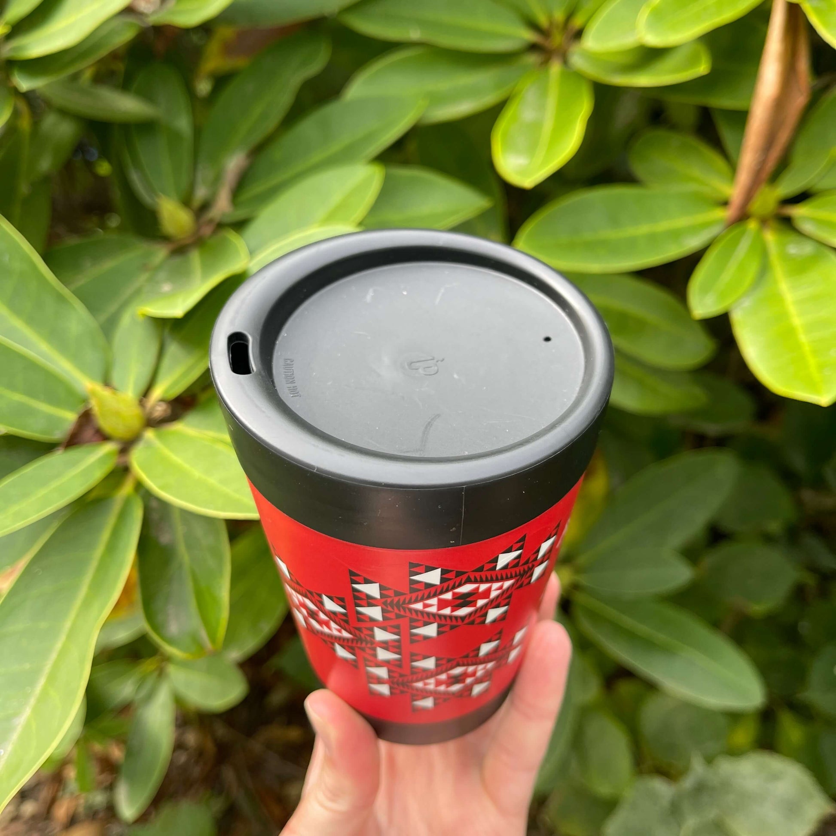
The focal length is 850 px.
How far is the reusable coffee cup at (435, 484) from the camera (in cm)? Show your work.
Endpoints: (409, 229), (409, 742)
Physical size ≈ 11.9 cm
Size in pixels = 742 - 229 = 513 px
Distance = focal length × physical size / size in pixels = 850 × 11.9 / 513 = 19.7 cm
